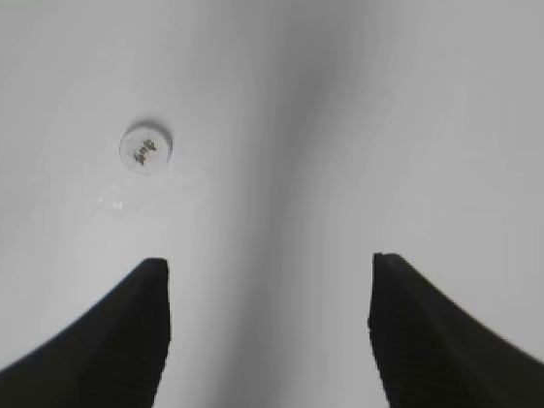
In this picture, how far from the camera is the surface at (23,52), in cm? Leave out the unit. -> 25.8
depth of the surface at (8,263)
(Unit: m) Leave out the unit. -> 0.294
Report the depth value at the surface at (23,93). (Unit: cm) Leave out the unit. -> 26.5
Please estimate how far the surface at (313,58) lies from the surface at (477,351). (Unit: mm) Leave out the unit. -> 222
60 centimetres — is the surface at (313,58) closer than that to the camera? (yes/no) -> Yes
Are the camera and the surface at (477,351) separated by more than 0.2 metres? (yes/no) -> No
